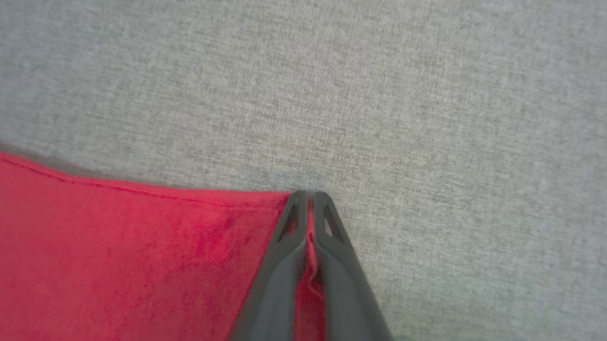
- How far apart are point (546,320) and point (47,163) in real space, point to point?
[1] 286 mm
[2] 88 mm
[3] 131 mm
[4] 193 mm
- 4
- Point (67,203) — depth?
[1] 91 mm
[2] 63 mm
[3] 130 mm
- 1
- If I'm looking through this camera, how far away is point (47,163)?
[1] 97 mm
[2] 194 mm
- 1
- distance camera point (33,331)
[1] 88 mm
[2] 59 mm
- 1
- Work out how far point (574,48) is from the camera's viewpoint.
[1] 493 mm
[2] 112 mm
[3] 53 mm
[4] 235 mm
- 2
